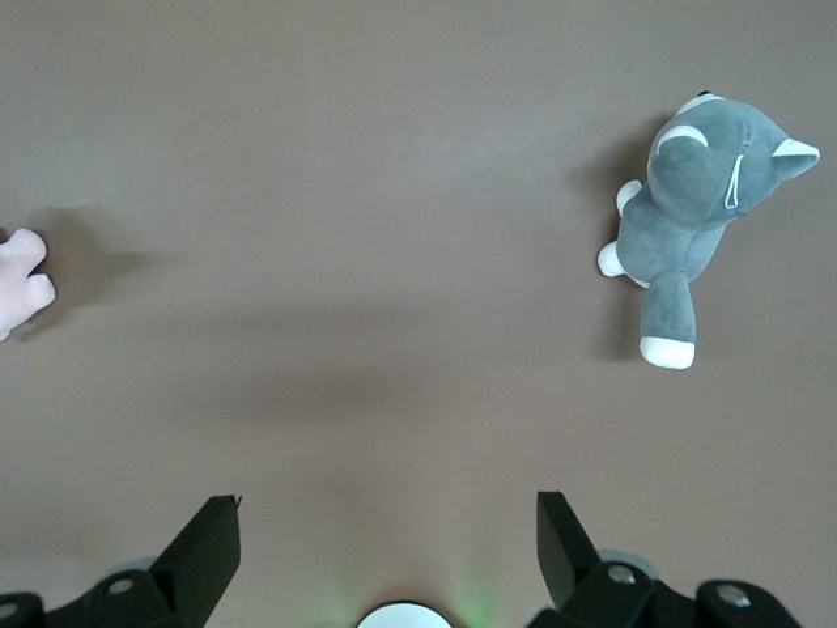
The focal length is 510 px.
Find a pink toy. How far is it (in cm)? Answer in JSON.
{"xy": [28, 293], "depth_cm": 59.1}
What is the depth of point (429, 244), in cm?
60.6
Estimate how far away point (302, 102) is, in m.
0.578
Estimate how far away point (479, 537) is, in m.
0.677
